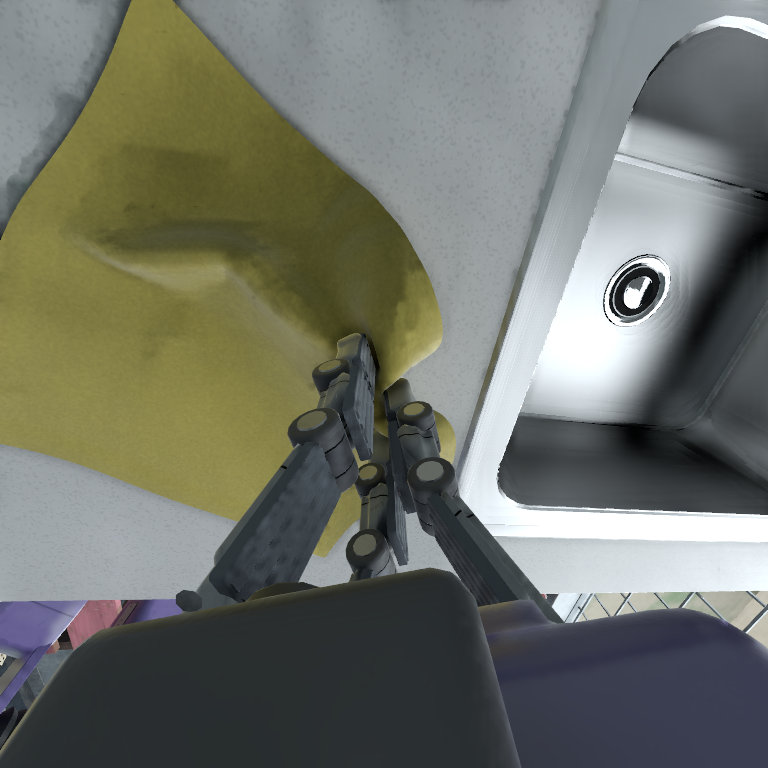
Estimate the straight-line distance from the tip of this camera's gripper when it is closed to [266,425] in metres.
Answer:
0.126

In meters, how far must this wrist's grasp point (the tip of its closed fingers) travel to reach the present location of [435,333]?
0.046

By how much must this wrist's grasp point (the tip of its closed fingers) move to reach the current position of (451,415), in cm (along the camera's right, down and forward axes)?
(5.3, 1.0, 11.2)

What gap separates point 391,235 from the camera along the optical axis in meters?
0.160

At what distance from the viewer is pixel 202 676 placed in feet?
0.068

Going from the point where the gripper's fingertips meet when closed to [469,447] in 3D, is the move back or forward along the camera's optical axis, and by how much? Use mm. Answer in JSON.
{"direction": "forward", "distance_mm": 123}

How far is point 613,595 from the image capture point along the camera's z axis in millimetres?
7795

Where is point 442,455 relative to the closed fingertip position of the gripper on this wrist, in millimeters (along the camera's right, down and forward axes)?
(30, 23, 25)

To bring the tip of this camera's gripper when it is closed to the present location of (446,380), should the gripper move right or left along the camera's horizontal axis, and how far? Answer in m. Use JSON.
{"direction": "right", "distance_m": 0.046}

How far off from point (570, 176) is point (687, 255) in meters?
0.345

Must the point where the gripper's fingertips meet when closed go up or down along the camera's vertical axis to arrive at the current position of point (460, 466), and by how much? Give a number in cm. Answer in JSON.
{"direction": "down", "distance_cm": 5.6}

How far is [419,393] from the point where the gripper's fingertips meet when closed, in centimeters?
10.4

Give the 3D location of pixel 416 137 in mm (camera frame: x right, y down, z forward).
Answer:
(18, -139, 186)

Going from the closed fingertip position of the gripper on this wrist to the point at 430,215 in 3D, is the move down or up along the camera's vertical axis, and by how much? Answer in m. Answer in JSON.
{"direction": "up", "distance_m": 0.119}

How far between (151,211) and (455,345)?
201 millimetres

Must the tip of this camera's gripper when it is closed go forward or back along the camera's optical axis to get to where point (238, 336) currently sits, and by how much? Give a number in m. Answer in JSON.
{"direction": "forward", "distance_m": 0.057}

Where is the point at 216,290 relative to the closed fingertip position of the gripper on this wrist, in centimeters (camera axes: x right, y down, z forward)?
(-9.8, -7.0, 3.8)

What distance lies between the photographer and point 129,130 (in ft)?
0.546

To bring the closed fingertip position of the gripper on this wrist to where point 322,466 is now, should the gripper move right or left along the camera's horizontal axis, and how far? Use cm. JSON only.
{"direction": "left", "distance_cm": 1.7}

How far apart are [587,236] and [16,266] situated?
502mm
